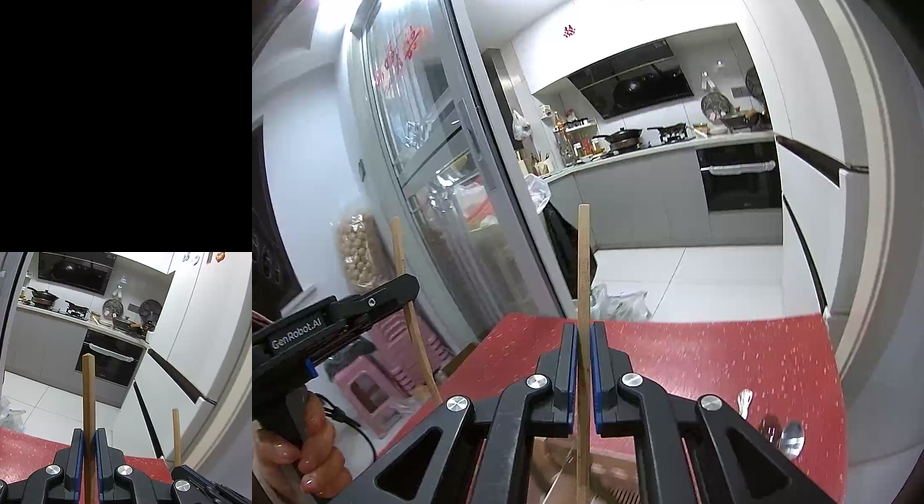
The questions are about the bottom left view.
(1) In this photo, does the wooden chopstick at (89, 391) lie less than 5cm from the point the shot was taken from?
A: Yes
B: No
Solution: B
(2) What's the 3D distance the surface at (125, 278) to the wooden chopstick at (89, 391)?
A: 227.8cm
B: 103.8cm
Solution: A
(3) What distance is the surface at (125, 278) from the camera at?
A: 203.6cm
B: 22.1cm
C: 97.2cm
D: 46.4cm
Solution: A
